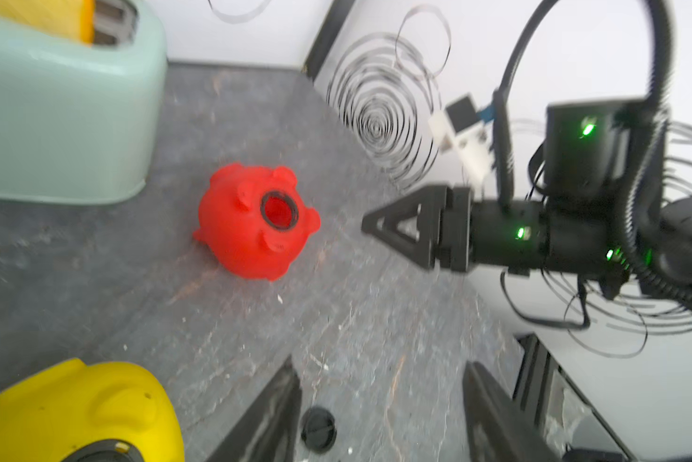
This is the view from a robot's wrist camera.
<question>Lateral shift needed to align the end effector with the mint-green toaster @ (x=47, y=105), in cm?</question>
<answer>23.8 cm left</answer>
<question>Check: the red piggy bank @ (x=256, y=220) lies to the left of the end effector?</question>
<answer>Yes</answer>
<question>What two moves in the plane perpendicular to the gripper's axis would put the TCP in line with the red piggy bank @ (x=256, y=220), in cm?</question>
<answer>11.9 cm left and 6.9 cm down</answer>
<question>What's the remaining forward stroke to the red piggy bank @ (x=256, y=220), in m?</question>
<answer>0.198 m</answer>
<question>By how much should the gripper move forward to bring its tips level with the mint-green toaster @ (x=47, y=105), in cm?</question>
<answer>16.6 cm</answer>
